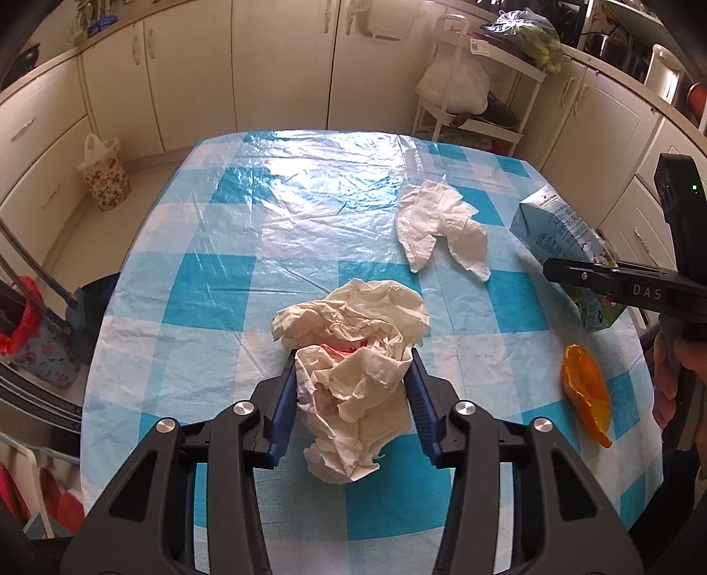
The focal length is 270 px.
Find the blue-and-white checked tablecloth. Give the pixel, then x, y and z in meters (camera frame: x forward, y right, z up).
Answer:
(265, 221), at (0.195, -0.066, 0.050)

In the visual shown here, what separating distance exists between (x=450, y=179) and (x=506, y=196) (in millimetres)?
73

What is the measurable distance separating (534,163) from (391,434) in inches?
42.58

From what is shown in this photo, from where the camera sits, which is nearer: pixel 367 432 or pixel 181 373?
pixel 367 432

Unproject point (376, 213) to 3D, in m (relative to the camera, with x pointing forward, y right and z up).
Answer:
(0.216, 0.020, 0.060)

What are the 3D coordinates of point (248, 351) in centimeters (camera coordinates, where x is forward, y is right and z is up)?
(13.8, -5.6, -3.5)

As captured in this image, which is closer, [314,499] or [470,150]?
[314,499]

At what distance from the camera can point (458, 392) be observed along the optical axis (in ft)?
0.458

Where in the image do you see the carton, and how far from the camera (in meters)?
[552, 225], 0.165 meters

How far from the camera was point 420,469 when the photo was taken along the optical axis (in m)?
0.113

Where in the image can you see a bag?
[104, 176]

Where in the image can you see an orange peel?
[587, 389]

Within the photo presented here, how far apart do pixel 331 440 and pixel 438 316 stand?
0.345ft

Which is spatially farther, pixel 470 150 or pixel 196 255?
pixel 470 150

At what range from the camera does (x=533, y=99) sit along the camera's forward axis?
0.615m

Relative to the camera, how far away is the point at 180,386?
11.9 centimetres

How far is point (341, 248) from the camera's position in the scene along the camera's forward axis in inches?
7.45

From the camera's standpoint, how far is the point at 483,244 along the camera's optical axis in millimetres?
198

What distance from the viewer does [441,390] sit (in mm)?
87

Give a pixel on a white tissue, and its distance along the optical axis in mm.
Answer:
(442, 225), 199 mm

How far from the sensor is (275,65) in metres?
0.697

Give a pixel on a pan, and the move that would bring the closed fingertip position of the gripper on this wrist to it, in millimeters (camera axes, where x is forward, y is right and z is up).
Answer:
(501,113), offset (600, 544, 665)

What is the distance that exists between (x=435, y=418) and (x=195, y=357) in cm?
12.6
